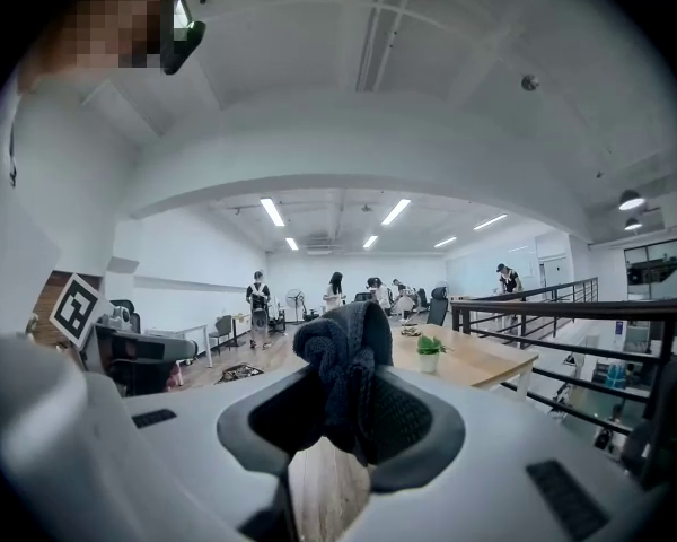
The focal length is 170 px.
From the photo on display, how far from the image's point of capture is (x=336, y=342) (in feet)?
0.287

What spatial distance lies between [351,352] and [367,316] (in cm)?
2.3

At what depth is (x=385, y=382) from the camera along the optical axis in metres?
0.070

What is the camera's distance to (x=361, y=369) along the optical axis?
76 mm

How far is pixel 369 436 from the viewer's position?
73 mm

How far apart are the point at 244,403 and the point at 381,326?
0.081m

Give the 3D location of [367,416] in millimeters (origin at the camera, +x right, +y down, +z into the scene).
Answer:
(15, 78, 74)

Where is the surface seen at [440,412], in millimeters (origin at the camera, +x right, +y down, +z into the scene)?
(37, 52, 45)

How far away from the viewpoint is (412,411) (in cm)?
5.6

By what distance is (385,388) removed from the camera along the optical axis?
0.070m

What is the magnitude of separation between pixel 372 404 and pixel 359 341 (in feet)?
0.117

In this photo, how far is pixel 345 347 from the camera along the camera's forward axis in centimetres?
8.5

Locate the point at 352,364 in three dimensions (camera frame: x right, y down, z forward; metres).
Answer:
(0.007, 0.047, 0.079)

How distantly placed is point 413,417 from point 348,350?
4.5cm

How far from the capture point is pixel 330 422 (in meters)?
0.078

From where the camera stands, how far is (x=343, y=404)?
0.078 metres
